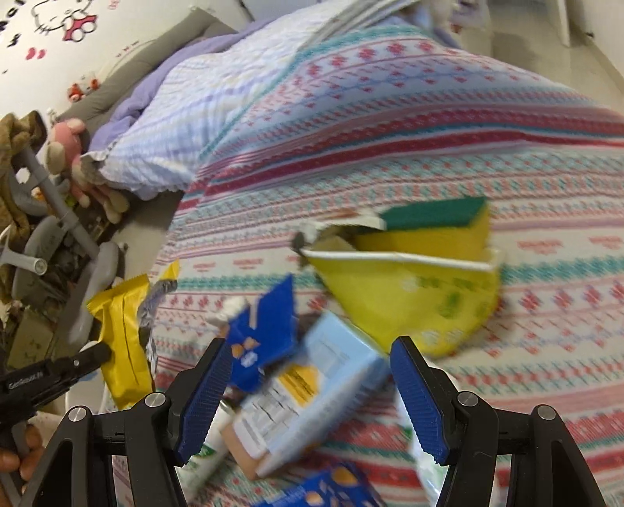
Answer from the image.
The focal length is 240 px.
Estimate how far from the lens the spot at (314, 490) is.
approximately 4.9 in
Which one is closer to the lens, the spot at (367, 440) or the spot at (341, 142), in this image?
the spot at (367, 440)
Give me the direct distance from the spot at (530, 192) to the spot at (433, 345).
approximately 7.0 in
the spot at (433, 345) or the spot at (358, 168) nearer to camera
the spot at (433, 345)
How far from the spot at (314, 490) is the spot at (217, 291)?
approximately 8.8 in
hey which is further back, the spot at (530, 192) or the spot at (217, 291)
the spot at (217, 291)
